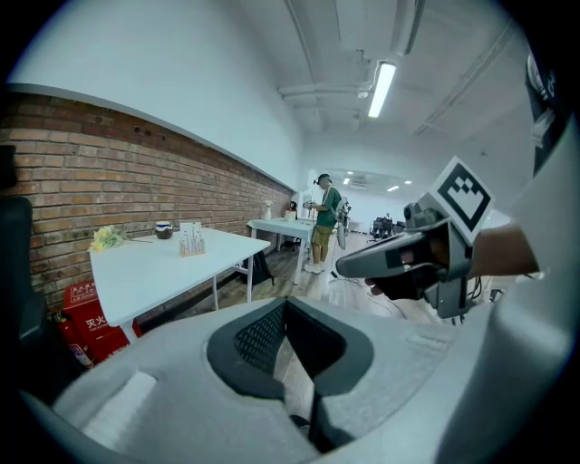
Q: how much farther is the spot at pixel (389,188) compared to the spot at pixel (314,156)
[centimetres] Answer in JSON.
A: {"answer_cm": 91}
Q: The spot at pixel (307,165) or the spot at pixel (391,212): which one is farther away from the camera? Answer in JSON.
A: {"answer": "spot at pixel (391,212)"}
Q: Which is the closer of the two, the spot at pixel (240,242) or the spot at pixel (400,270)? Answer in JSON.
A: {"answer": "spot at pixel (400,270)"}
Q: Need depth of the spot at pixel (302,117) from the camera. [centimetres] Answer in JSON.
A: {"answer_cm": 257}
Q: How long would a straight line from the spot at pixel (240,242) to the spot at pixel (302,117) be? [centimetres] Answer in JSON.
A: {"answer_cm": 323}
